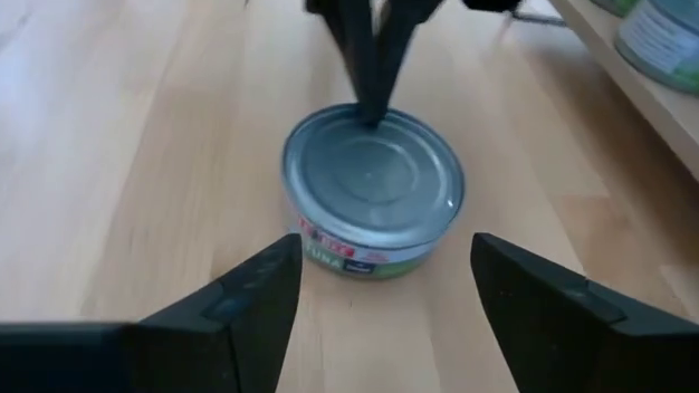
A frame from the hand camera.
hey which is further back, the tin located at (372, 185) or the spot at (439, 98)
the spot at (439, 98)
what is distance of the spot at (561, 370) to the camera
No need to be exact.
0.07 m
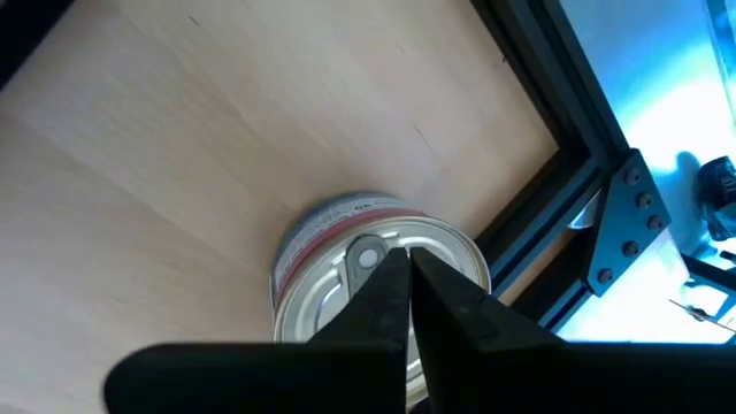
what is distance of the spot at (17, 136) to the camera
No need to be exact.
0.12 m
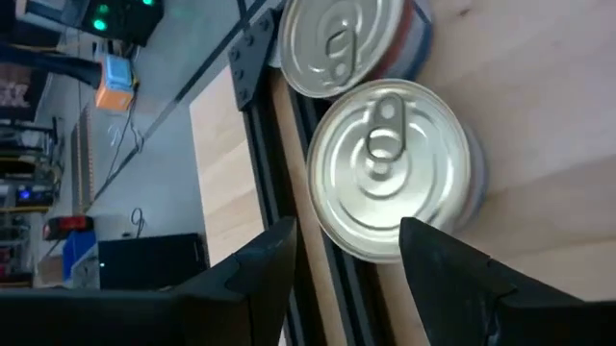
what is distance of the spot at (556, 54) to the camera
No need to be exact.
0.13 m
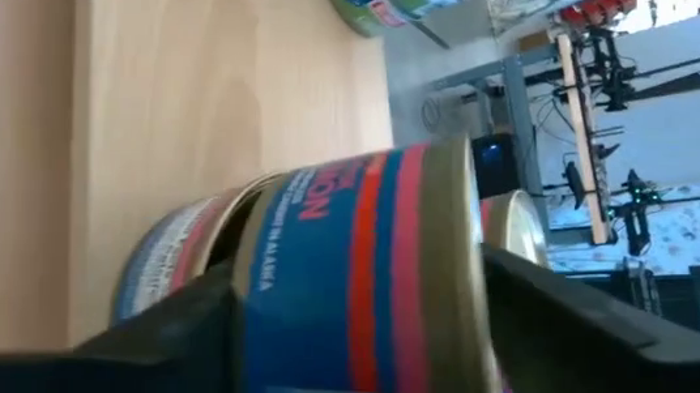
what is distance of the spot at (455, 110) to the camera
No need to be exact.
3.28 m
